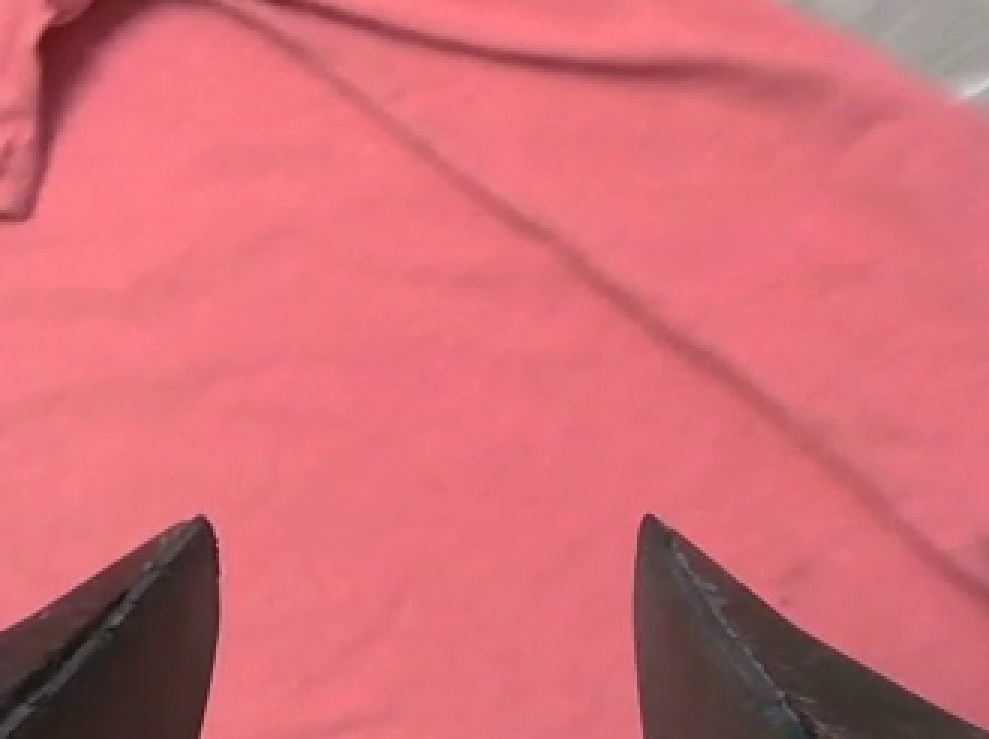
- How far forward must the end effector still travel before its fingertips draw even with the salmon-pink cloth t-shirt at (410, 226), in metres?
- 0.186 m
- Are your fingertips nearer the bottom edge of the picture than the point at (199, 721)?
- no
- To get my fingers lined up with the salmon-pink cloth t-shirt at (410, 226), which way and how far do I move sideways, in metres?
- left 0.012 m
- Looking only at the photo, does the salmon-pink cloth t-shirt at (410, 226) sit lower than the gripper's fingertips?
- no
